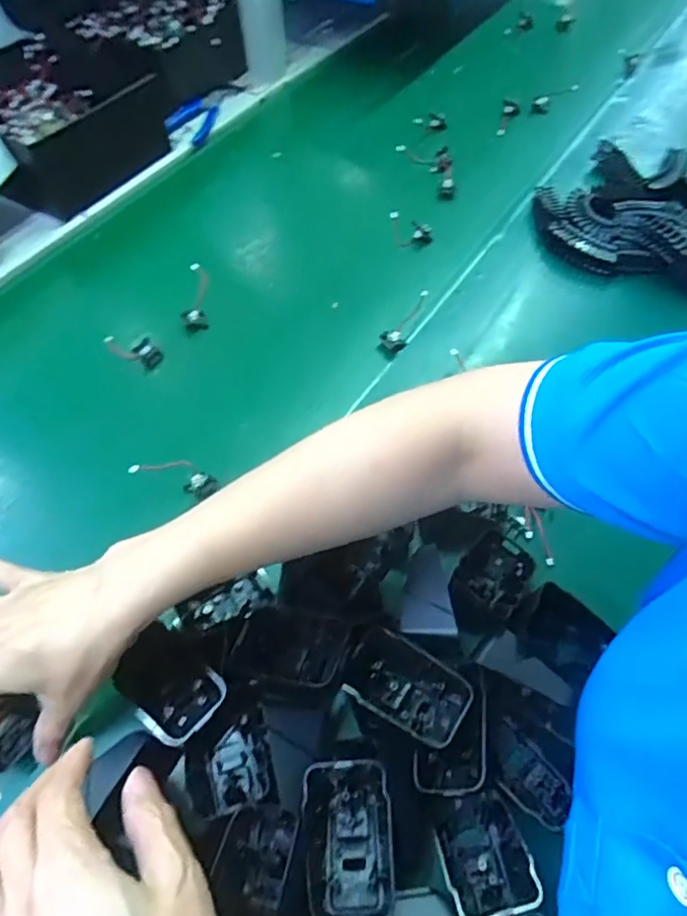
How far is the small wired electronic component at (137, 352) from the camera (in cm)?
54.8
